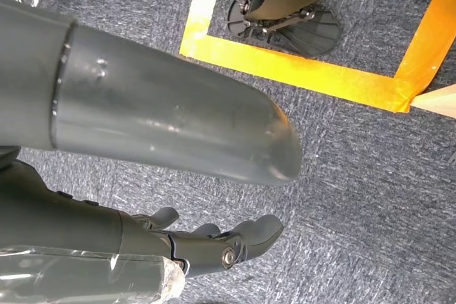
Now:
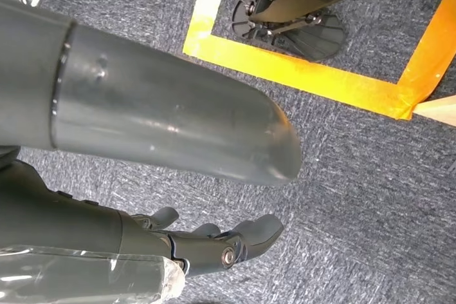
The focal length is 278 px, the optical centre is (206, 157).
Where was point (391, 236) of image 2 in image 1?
[393, 230]
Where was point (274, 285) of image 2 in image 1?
[278, 283]
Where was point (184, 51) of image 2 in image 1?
[181, 52]
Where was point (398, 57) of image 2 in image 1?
[394, 51]
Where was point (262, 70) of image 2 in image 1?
[259, 68]
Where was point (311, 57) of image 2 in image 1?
[307, 54]
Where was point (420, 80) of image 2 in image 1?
[417, 73]
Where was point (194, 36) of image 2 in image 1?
[190, 37]
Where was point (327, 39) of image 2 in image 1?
[322, 35]
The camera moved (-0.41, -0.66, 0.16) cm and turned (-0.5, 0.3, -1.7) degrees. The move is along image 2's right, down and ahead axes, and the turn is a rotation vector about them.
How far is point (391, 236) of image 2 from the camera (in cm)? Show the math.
In image 1: (393, 230)
Lens distortion: small
Without the rotation = (393, 230) rotated by (0.5, -0.3, 1.7) degrees = (388, 233)
Disparity in x = 388 − 391 = -3 px, too small to triangulate
Depth ≈ 54.0 cm
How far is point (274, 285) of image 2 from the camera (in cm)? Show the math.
In image 1: (278, 283)
Lens distortion: small
Without the rotation = (278, 283) rotated by (0.5, -0.3, 1.7) degrees = (272, 282)
Disparity in y = 282 − 285 = -3 px, too small to triangulate
Depth ≈ 64.3 cm
